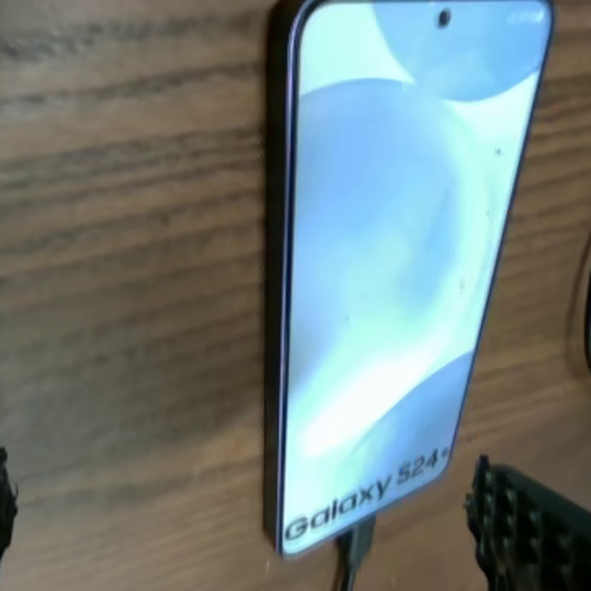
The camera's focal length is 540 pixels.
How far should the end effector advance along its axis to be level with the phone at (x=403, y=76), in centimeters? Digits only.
4.9

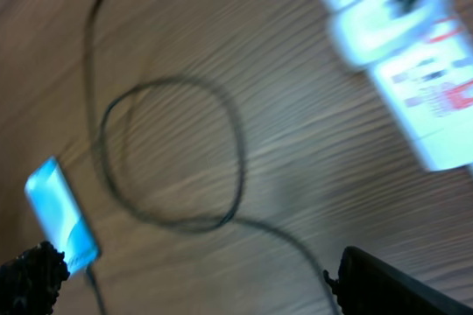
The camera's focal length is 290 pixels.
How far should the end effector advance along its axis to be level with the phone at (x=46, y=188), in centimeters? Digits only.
28.2

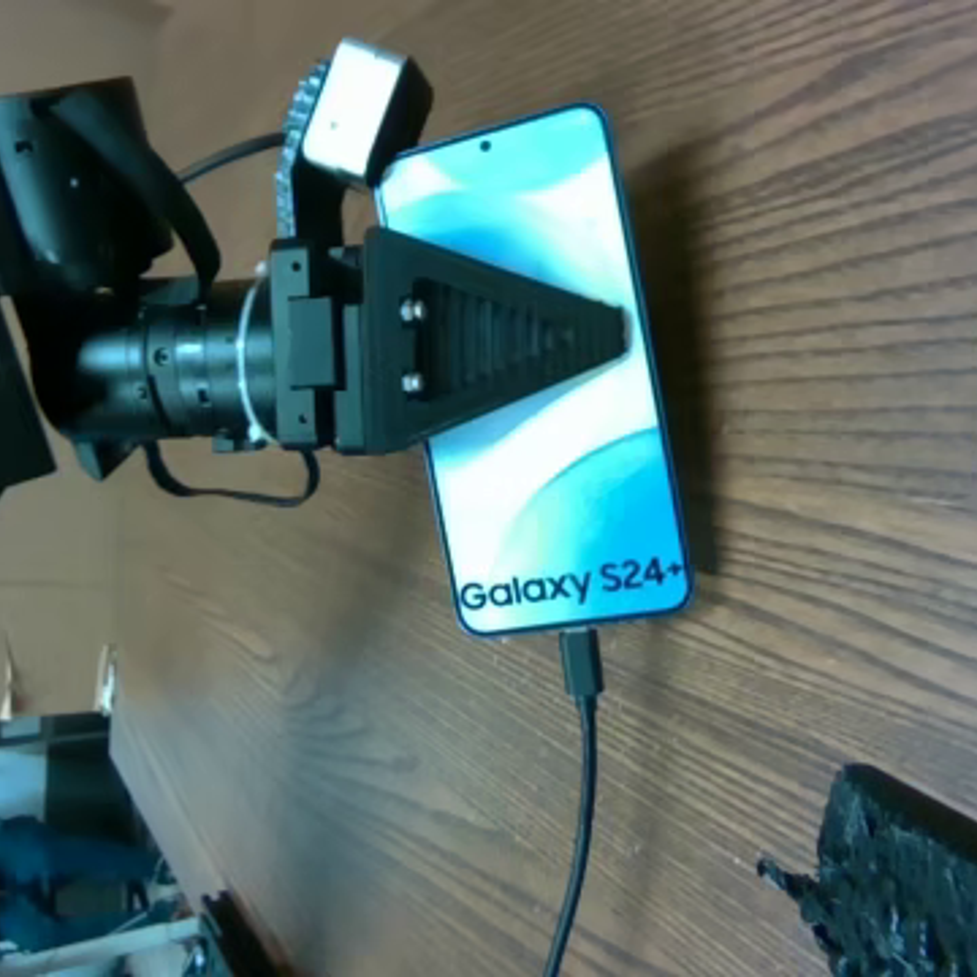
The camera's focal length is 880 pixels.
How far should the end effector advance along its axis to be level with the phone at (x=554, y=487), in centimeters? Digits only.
17.5

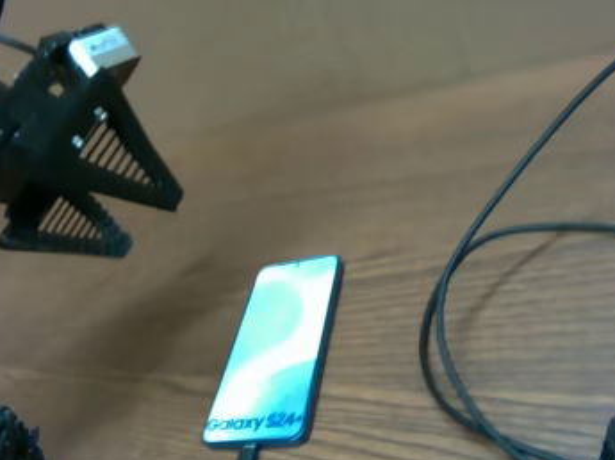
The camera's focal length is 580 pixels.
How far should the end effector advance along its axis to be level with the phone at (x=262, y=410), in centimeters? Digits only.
21.6

